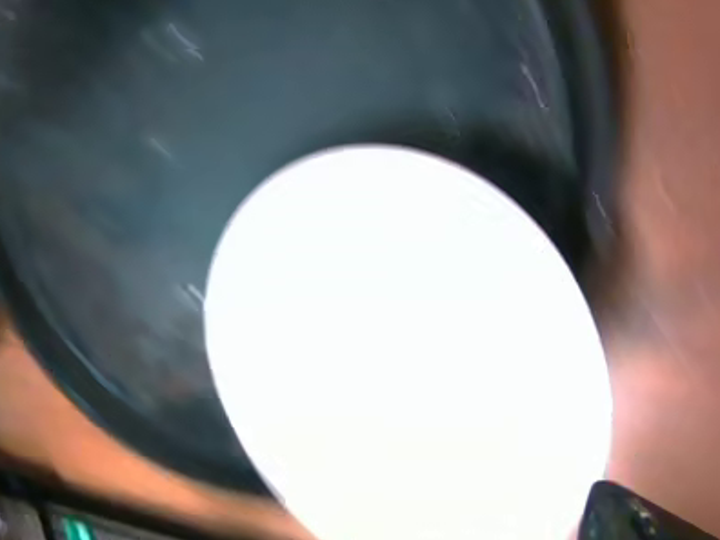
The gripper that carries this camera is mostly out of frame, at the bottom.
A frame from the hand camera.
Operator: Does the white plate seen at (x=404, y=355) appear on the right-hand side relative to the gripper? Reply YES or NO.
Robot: YES
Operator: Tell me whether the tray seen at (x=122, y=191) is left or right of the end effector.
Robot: left
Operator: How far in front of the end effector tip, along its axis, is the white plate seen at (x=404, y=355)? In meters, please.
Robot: 0.176 meters
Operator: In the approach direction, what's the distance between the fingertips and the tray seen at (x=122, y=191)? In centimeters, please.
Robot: 25.3 centimeters
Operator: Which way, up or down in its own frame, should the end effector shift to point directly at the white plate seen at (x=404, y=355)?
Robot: down
